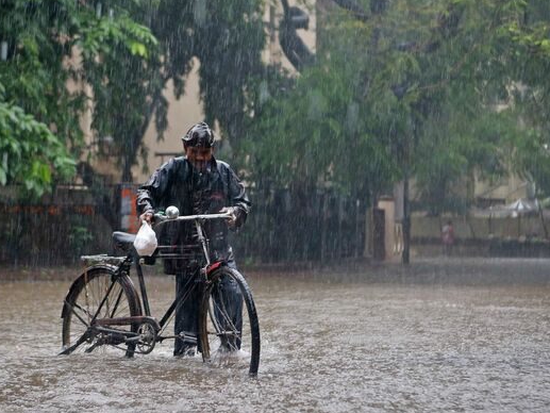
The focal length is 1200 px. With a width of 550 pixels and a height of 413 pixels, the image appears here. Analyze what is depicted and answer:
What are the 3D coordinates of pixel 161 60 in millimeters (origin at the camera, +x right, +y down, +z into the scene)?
(-2629, -3381, 27716)

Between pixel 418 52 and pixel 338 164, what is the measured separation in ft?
9.68

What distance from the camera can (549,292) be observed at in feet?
60.0

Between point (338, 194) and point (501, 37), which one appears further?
point (338, 194)

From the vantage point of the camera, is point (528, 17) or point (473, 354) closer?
point (473, 354)

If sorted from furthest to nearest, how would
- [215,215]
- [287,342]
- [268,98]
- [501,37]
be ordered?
[268,98], [501,37], [287,342], [215,215]

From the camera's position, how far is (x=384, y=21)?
2419 centimetres

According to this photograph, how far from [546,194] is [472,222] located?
4.13 metres

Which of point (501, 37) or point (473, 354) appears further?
point (501, 37)

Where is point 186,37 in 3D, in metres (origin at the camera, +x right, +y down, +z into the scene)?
(-2.01, -3.84, 27.33)

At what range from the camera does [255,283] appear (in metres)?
20.3

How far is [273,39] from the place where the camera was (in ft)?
95.8

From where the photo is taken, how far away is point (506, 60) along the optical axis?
23464 millimetres

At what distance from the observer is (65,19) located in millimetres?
20546

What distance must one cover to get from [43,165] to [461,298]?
716cm

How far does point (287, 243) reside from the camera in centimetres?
2952

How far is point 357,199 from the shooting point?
33.2m

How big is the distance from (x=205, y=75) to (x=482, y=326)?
666 inches

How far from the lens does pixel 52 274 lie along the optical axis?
22740mm

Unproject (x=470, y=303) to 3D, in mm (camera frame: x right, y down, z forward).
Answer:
(2497, 1243, 15470)

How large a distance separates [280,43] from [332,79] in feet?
17.8

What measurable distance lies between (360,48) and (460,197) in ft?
108

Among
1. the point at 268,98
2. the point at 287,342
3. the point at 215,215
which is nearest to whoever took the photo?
the point at 215,215
